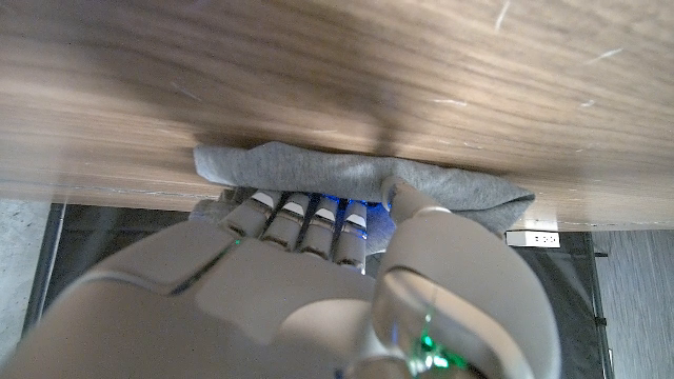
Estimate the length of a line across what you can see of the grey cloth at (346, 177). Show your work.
Real span ≈ 22.8 cm
Opposite edges: (194, 150), (525, 209)
Apparent span = √((525 - 194)² + (209 - 150)²) = 336 px
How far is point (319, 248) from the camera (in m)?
0.11
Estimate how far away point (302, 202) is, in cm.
13.0
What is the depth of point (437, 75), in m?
0.08
